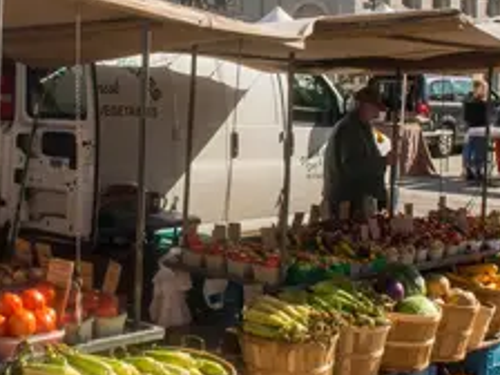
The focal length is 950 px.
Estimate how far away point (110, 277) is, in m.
4.914
